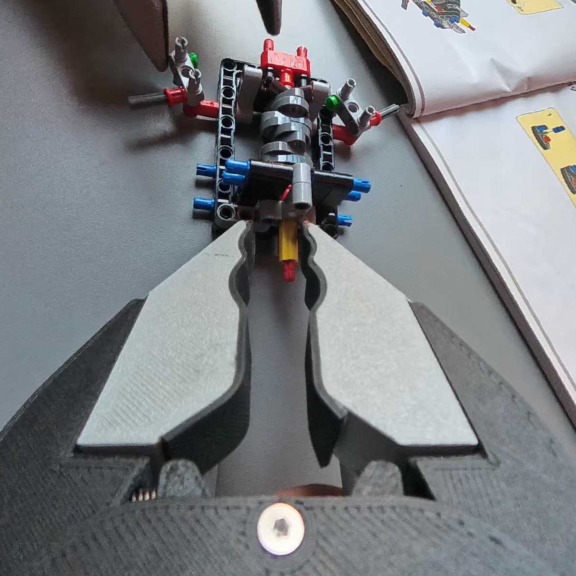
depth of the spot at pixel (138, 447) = 2.5 inches.
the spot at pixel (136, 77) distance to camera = 6.8 inches.
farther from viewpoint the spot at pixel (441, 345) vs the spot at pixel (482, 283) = The spot at pixel (482, 283).
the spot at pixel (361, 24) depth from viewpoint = 8.4 inches.
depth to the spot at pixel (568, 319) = 8.0 inches.
